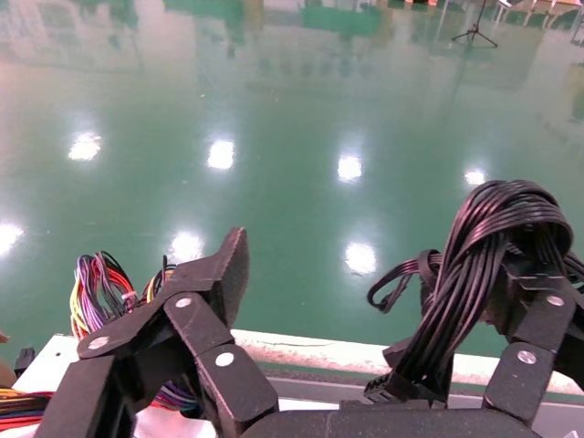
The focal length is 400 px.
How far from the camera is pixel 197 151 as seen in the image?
2420 mm

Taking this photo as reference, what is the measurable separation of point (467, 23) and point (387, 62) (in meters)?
2.042

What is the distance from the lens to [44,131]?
2.487m

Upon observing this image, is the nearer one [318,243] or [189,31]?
[318,243]

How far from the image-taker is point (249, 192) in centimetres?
216.3

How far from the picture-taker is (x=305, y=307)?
161.9cm

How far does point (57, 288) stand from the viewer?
1641 mm

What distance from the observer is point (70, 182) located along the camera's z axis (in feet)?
7.061

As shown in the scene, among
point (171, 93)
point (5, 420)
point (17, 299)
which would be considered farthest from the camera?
point (171, 93)

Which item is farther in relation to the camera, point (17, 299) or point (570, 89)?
point (570, 89)

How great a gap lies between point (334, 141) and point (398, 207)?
0.706m

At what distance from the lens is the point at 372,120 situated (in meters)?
2.881

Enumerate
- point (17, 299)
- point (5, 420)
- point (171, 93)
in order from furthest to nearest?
point (171, 93) > point (17, 299) > point (5, 420)

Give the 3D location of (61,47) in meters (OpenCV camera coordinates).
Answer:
(-1.858, -1.389, 3.423)

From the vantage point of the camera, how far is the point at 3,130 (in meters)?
2.472

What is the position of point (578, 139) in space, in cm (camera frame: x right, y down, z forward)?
(225.0, -62.9, 289.9)

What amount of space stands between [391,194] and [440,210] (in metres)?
0.288

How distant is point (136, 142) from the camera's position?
2.458 metres

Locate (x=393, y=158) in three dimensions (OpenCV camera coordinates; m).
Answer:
(0.659, -0.391, 2.522)

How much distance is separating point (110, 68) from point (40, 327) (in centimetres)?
234.7

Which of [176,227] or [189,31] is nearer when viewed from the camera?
[176,227]

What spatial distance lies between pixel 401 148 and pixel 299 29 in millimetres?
2316

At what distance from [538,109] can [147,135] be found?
313.8cm
